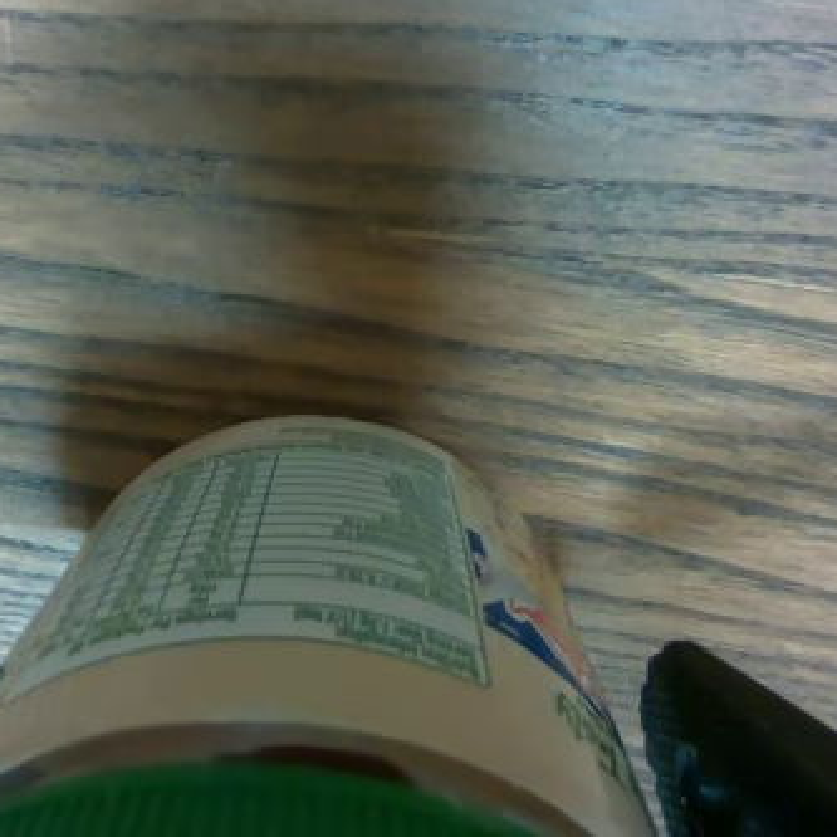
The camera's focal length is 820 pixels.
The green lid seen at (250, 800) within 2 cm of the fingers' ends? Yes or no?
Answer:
No
